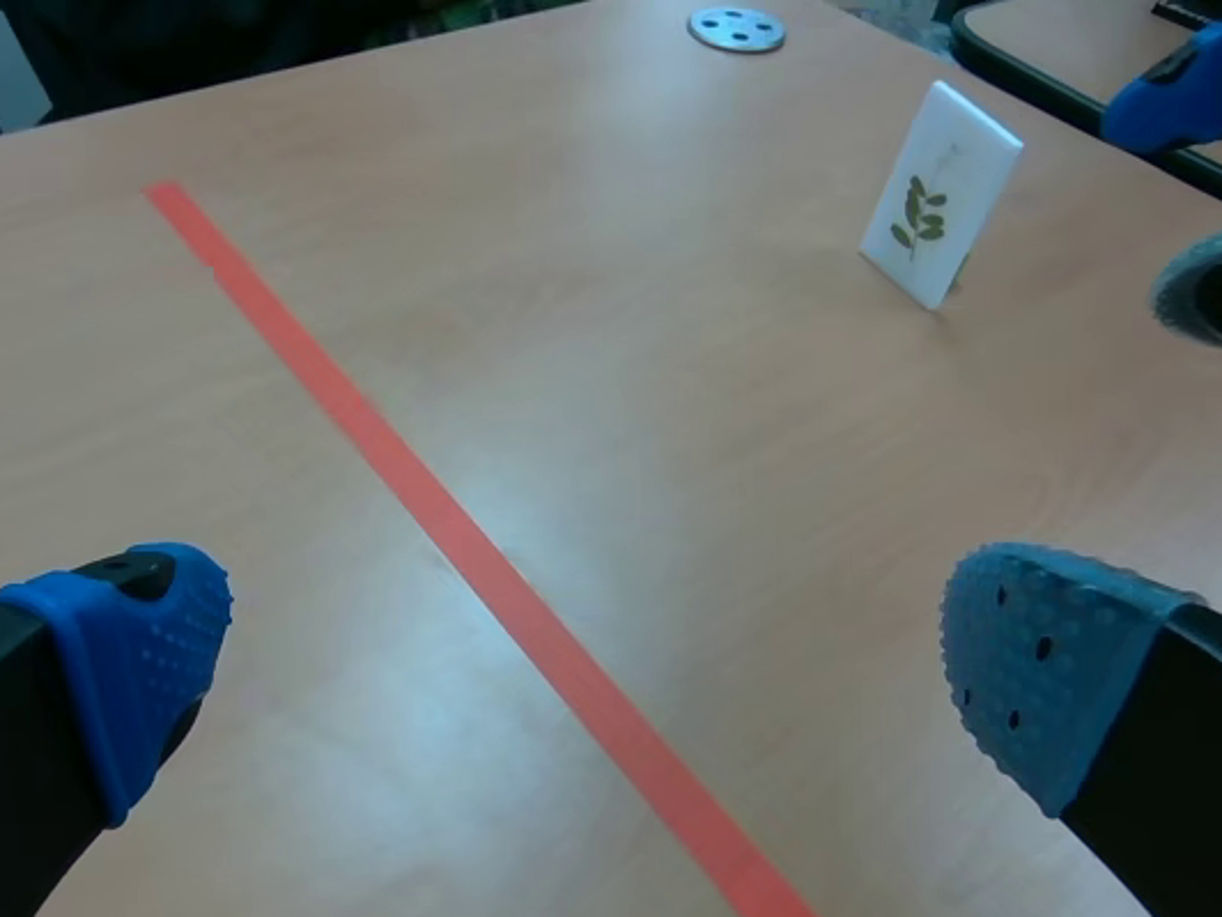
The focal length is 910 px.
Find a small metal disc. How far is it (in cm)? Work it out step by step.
Position in the image: (736, 24)
Endpoints: (687, 23), (785, 35)
Apparent size = √((785 − 687)² + (35 − 23)²) = 99 px
Actual size ≈ 7.3 cm
Depth = focal length × actual size / apparent size = 910 × 7.3 / 99 = 67.1 cm
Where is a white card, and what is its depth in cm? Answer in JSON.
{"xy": [942, 196], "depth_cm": 45.7}
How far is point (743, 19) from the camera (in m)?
0.683
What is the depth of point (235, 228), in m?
0.481
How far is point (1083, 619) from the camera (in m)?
0.088
